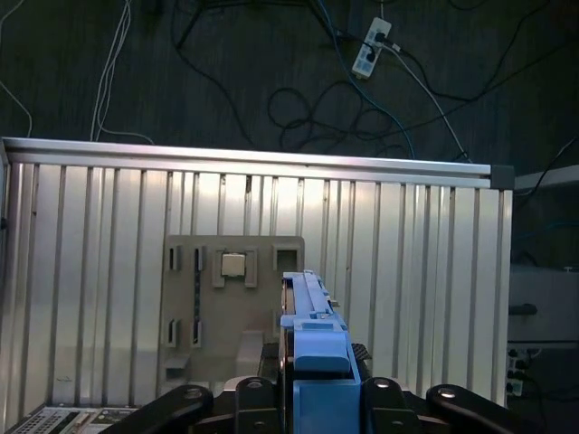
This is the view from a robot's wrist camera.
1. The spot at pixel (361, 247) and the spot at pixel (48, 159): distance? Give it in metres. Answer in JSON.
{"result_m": 0.49}
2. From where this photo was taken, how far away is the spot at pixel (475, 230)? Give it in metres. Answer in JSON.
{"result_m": 0.56}
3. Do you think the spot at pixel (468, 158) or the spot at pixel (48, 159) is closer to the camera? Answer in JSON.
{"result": "spot at pixel (48, 159)"}
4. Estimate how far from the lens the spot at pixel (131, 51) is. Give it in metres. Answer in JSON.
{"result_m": 1.38}
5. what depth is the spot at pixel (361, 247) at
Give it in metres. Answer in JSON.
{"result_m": 0.55}
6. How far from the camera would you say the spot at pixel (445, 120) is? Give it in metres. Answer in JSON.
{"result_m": 1.42}
